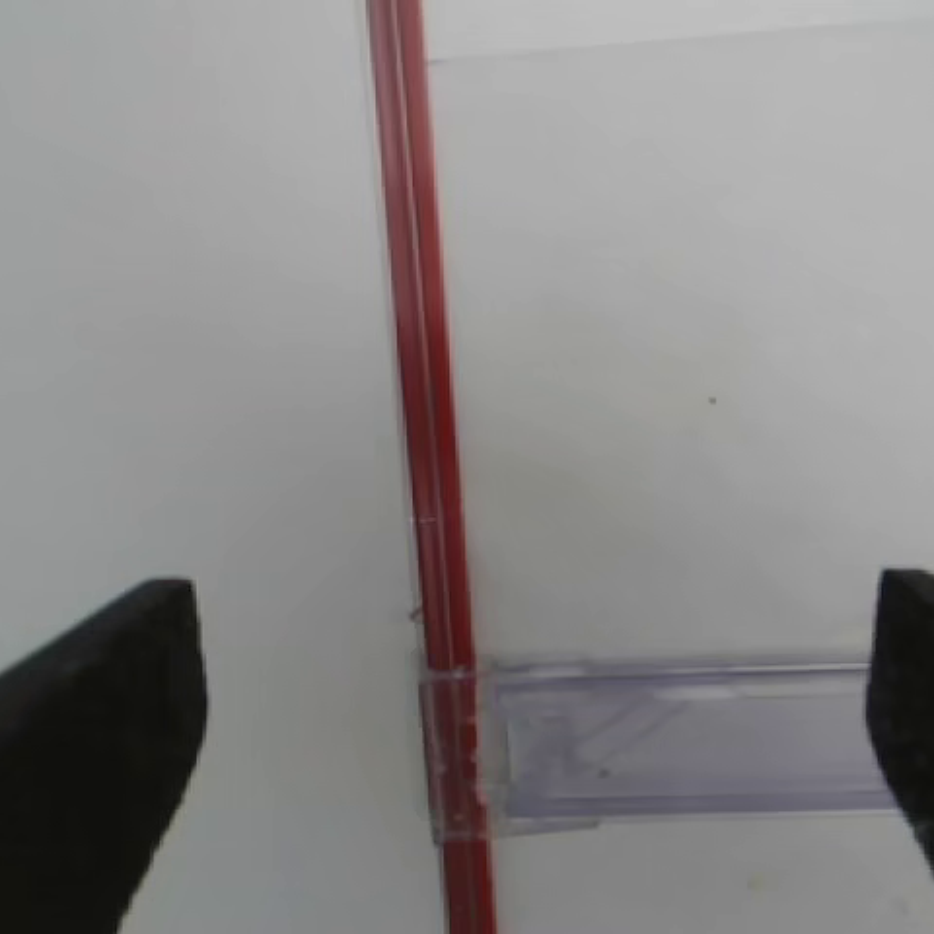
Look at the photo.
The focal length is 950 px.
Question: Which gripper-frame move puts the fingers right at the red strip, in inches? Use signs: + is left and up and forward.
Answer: [+1.0, +2.9, +3.8]

